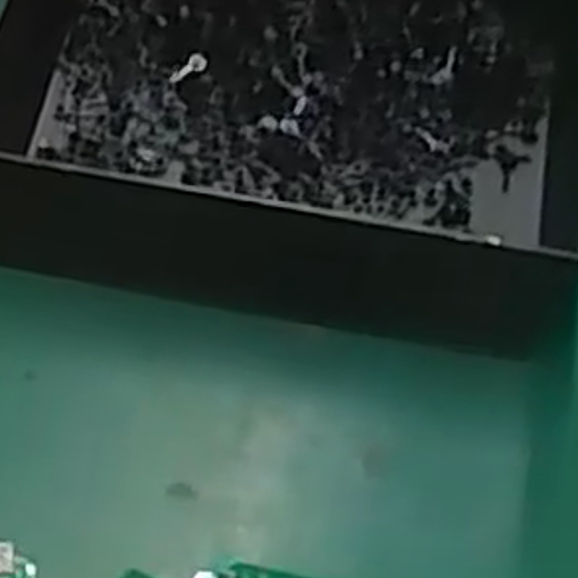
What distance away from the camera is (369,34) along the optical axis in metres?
0.59

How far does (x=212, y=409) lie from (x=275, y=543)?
6.0 centimetres

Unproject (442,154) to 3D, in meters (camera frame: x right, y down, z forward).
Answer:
(0.069, -0.061, 0.579)

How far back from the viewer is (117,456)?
504 mm

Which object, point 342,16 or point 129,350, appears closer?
point 129,350

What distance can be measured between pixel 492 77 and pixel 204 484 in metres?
0.24

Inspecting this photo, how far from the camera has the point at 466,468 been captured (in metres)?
0.51

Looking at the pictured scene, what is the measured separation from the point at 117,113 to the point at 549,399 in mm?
225

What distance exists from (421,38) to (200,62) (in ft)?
0.34

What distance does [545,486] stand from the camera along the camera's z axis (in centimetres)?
50.7

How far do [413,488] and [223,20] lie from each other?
236mm

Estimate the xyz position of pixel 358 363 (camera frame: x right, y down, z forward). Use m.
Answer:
(0.028, 0.031, 0.529)

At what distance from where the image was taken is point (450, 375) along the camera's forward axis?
527 millimetres

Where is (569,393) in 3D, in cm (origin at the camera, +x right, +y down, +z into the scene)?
(11.1, 4.1, 51.9)

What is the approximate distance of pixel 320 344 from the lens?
532mm

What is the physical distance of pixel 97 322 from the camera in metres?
0.53

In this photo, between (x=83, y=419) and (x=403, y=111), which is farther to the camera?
(x=403, y=111)

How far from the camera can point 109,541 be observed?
486mm

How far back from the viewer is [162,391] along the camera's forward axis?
1.704 feet

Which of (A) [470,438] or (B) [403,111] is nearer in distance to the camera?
(A) [470,438]
